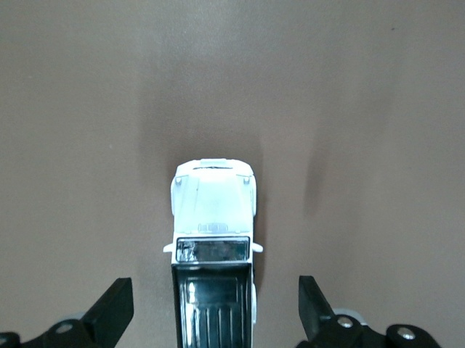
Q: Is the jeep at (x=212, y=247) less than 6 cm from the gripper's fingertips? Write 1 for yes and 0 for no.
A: 1
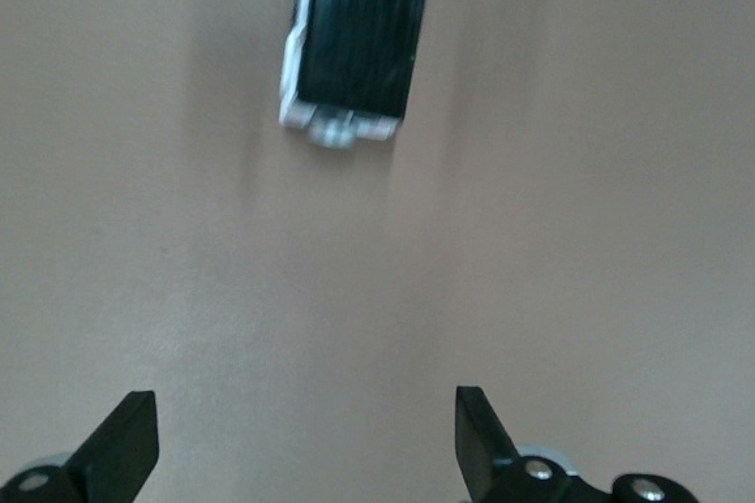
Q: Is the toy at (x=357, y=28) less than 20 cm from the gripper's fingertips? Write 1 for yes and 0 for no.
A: 1
